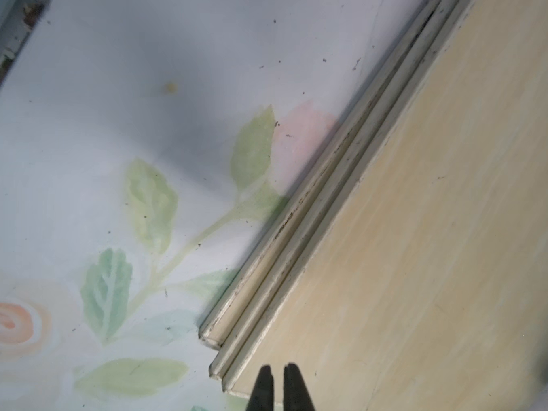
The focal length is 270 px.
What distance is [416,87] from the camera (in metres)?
0.137

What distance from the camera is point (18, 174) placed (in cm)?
11.5

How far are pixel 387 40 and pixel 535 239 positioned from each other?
0.173 m

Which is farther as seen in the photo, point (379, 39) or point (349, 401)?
point (349, 401)

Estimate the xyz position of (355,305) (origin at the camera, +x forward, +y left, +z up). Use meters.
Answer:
(0.162, -0.049, -0.057)

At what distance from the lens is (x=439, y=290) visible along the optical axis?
178 millimetres

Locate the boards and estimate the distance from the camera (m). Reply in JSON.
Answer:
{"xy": [467, 206], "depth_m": 0.166}

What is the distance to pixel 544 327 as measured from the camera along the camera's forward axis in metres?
0.229

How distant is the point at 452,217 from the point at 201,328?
6.38 inches

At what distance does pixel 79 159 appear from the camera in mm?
119

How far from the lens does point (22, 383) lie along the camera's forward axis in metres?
0.137

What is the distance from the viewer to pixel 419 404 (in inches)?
8.06

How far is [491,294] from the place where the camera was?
194 mm

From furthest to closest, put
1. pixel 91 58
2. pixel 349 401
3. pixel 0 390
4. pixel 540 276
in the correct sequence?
pixel 540 276 > pixel 349 401 > pixel 0 390 > pixel 91 58

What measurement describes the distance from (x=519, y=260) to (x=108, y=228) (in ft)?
0.874

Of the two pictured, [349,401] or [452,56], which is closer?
[452,56]

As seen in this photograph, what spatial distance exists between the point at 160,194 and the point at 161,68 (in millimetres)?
52

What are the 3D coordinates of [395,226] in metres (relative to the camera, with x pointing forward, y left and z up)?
(0.155, -0.070, -0.012)
